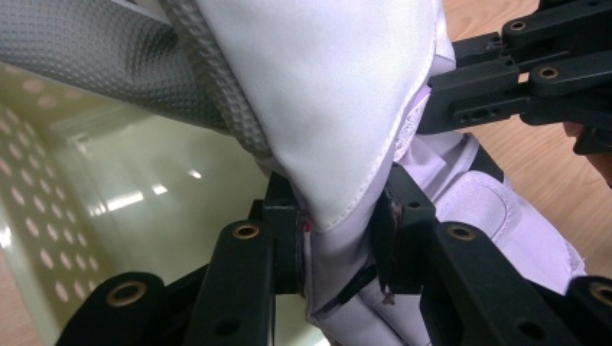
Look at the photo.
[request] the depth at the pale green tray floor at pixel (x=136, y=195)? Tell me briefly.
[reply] Somewhere near 9.1 inches.
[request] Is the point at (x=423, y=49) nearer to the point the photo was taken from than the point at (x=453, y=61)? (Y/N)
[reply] Y
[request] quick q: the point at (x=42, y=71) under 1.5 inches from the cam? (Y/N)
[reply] N
